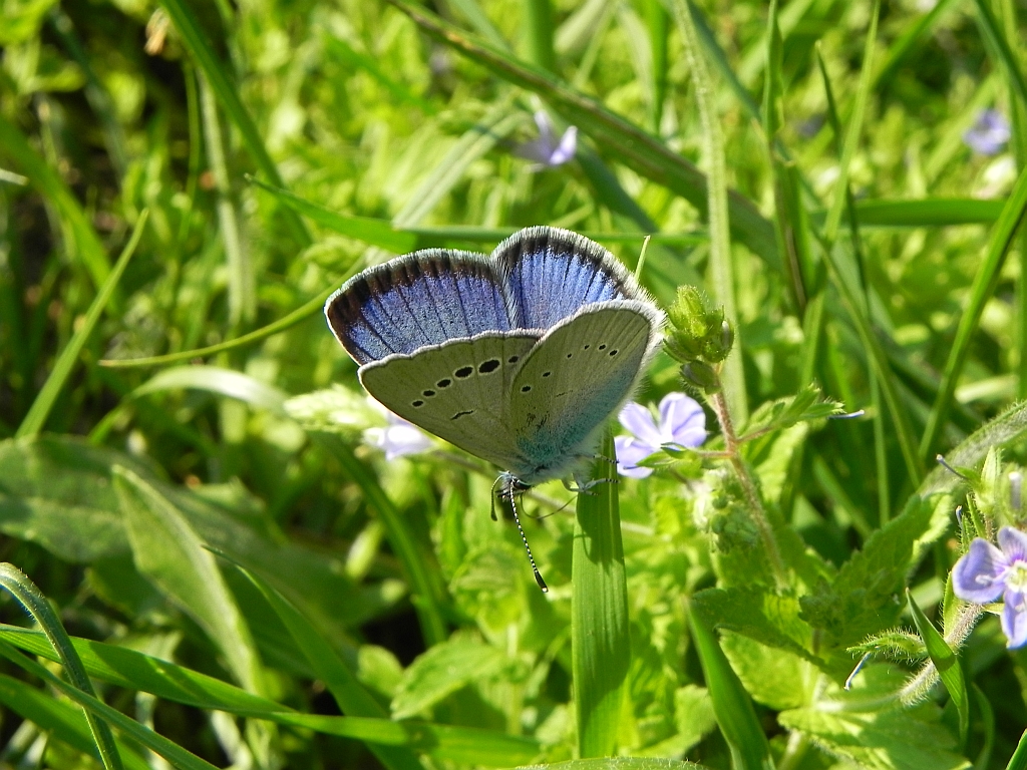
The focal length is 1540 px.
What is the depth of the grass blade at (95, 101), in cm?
28.0
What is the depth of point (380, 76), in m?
0.288
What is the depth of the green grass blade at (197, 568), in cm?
17.5
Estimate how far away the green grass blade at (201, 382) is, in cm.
19.5
